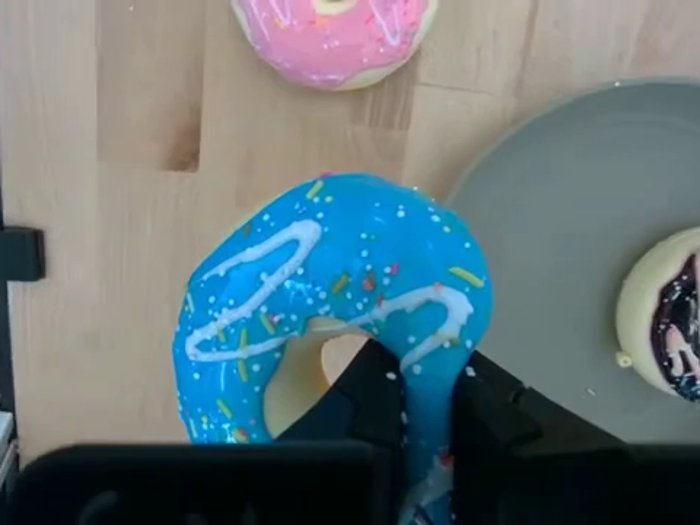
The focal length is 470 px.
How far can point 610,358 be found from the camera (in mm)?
233

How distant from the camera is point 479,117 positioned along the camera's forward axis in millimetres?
210

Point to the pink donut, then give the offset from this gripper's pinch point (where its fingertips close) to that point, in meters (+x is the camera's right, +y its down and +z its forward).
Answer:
(333, 35), offset (-0.021, -0.103, 0.067)

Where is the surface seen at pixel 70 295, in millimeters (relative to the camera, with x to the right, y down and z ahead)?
(-137, 16, 237)

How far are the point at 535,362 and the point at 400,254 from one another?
0.181 meters

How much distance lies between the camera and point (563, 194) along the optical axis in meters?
0.213

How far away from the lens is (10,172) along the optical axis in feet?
0.725

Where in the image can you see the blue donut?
[334, 315]

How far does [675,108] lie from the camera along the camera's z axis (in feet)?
0.672

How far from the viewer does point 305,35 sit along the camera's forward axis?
0.579 ft

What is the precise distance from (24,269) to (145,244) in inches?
2.27

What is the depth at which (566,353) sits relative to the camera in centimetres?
23.4

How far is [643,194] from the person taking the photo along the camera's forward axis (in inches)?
8.40

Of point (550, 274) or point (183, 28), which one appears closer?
point (183, 28)

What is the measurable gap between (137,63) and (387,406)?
0.200m

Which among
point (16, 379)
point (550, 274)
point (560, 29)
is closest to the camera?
point (560, 29)

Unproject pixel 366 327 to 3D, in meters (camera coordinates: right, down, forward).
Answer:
(0.003, 0.012, 0.086)

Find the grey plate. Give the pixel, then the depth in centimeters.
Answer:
(598, 219), 21.7 centimeters

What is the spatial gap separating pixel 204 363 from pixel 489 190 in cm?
15.7

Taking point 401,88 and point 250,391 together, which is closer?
point 250,391
